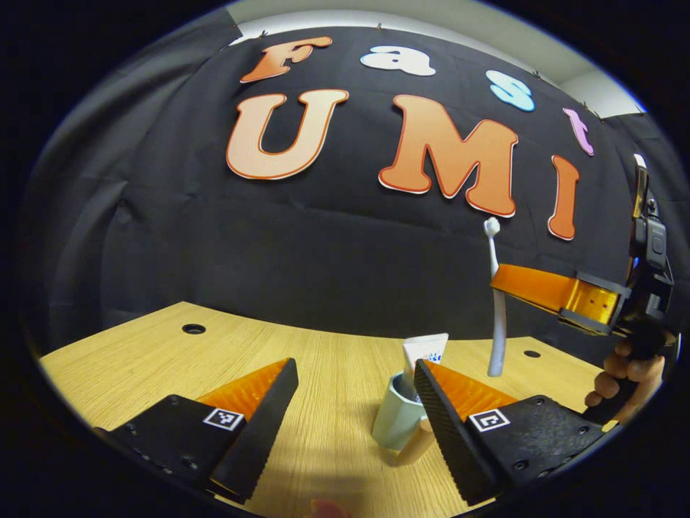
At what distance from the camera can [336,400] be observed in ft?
0.981

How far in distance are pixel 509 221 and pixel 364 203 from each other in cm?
40.7

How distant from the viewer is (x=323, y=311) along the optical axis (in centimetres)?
56.3

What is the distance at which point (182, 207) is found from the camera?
1.732 feet

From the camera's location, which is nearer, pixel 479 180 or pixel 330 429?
pixel 330 429

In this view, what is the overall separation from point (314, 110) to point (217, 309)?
2.201ft

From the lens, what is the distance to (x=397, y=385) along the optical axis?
22.4 centimetres

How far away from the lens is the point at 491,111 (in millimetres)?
447

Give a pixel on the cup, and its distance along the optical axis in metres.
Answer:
(397, 422), 0.189 metres

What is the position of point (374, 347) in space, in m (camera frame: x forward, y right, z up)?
(0.515, 0.069, -0.242)

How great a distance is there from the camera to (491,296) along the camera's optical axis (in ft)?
1.794

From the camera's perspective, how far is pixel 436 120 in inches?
18.24

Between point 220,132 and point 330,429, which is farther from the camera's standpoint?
point 220,132

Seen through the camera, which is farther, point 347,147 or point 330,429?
point 347,147

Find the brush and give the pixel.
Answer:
[499, 336]

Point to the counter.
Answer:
(129, 360)

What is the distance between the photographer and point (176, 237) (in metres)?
0.537

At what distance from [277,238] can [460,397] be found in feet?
1.707

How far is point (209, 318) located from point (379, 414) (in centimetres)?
49.7

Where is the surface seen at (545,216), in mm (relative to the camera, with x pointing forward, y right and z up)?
(489, 611, 150)
